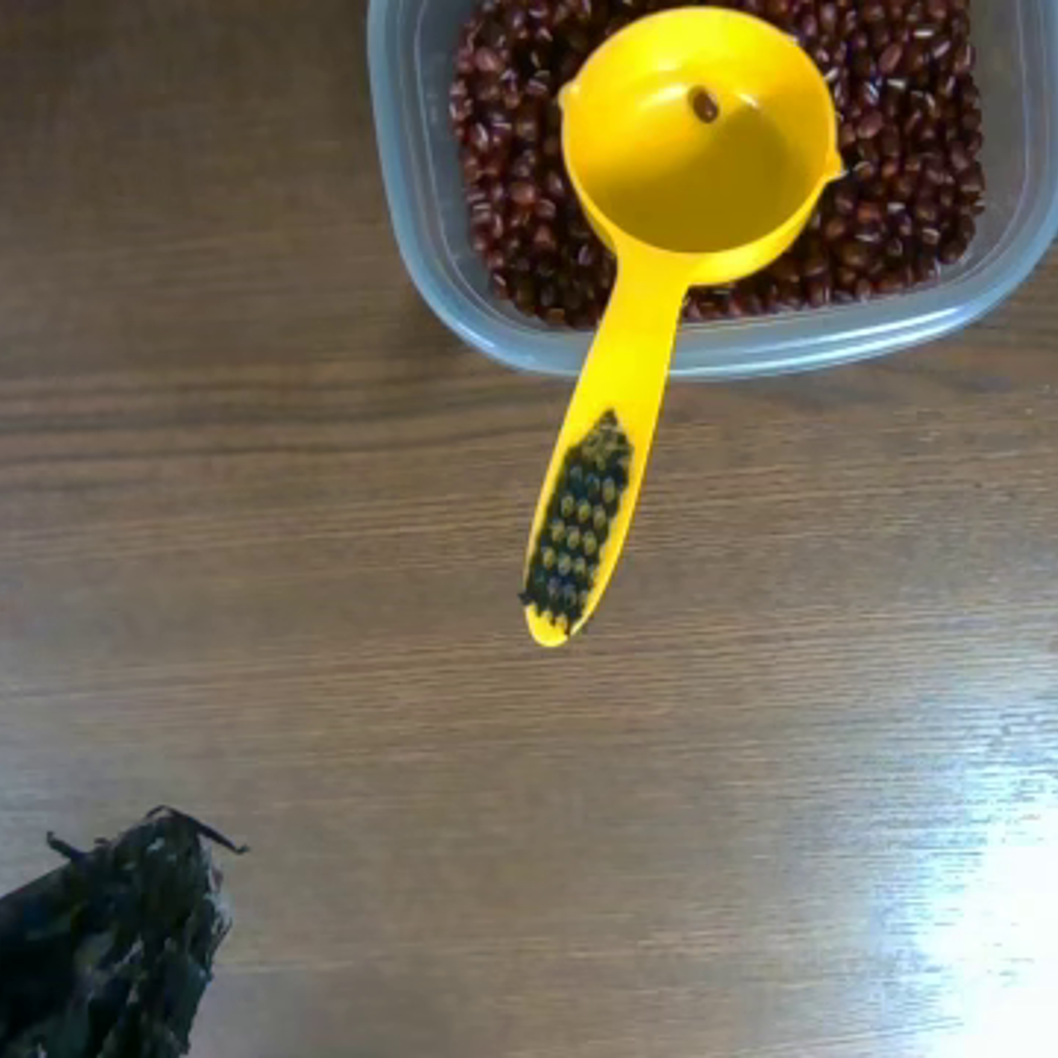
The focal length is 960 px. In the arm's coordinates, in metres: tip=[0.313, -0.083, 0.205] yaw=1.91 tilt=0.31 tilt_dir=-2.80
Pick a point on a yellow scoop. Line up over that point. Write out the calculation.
Yellow scoop: pixel (697, 98)
Spot straight below the gripper: (679, 553)
Gap right in the picture ≈ 0.005 m
Gap up in the picture ≈ 0.126 m
Picture right, in the arm's axes = (cos(yaw), sin(yaw)) = (cos(1.91), sin(1.91)) = (-0.333, 0.943)
Picture up, in the arm's axes = (-sin(yaw), cos(yaw)) = (-0.943, -0.333)
Move = gap right × picture right + gap up × picture up = 0.005 × (-0.333, 0.943) + 0.126 × (-0.943, -0.333) = (-0.120, -0.037) m
Target = tip + move = (0.313, -0.083) + (-0.120, -0.037) = (0.193, -0.120) m
Length of the move = √((-0.120)² + (-0.037)²) = 0.126 m
Lined up before moving (within 0.02 m)? 0.126 ≥ 0.02, so no
